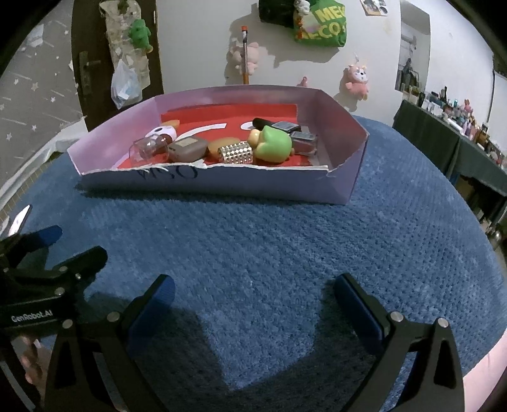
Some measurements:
the green toy located at (273, 148) distance from lens ... 18.2 centimetres
the blue cloth located at (256, 332) distance from lens ... 9.3 centimetres
the pink-walled box distance from lens ... 13.6 centimetres
width across the green toy located at (273, 148) ... 4.2 centimetres
estimated 3D distance, the green toy located at (273, 148) to the pink-walled box located at (330, 182) ... 7.3 centimetres
